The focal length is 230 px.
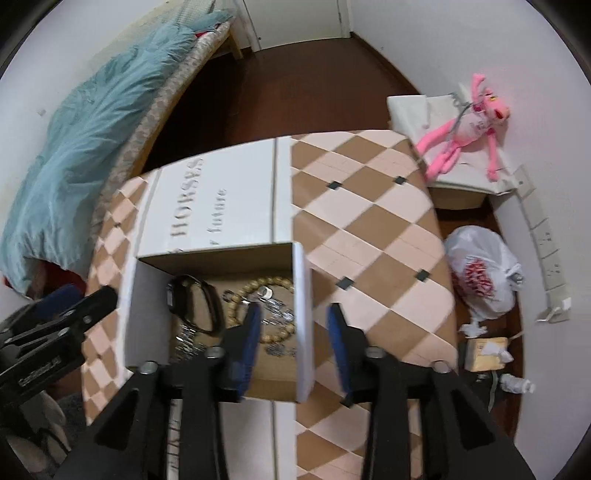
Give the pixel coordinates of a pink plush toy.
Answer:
[465,129]

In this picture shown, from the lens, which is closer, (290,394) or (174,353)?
(290,394)

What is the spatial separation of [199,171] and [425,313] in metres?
0.366

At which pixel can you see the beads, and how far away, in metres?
(275, 338), 0.211 metres

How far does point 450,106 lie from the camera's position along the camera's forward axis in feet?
1.818

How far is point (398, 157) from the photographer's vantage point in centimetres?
26.8

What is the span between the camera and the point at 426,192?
0.246m

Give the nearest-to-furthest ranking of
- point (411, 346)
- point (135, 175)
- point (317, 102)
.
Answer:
point (411, 346) < point (135, 175) < point (317, 102)

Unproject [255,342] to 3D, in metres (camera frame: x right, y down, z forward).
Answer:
(-0.018, 0.042, 0.097)

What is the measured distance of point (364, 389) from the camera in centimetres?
6.5

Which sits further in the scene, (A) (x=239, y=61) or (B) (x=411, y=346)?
(A) (x=239, y=61)

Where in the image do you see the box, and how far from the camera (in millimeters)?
[304,318], 152 millimeters

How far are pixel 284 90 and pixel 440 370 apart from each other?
146.1 centimetres

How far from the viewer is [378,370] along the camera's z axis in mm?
68

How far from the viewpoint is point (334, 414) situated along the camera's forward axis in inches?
7.06

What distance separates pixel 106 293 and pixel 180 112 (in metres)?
1.712

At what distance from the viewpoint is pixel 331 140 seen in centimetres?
29.8

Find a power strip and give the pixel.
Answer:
[547,240]

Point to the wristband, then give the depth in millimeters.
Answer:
[196,303], 245 millimeters

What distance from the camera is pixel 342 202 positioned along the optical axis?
0.259 m

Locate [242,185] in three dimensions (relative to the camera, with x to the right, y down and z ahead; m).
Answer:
(-0.069, -0.089, 0.297)

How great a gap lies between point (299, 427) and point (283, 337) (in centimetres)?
10.0

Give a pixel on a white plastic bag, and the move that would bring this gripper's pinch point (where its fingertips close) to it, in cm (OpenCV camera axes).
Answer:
(480, 273), offset (46.1, 1.9, 29.3)
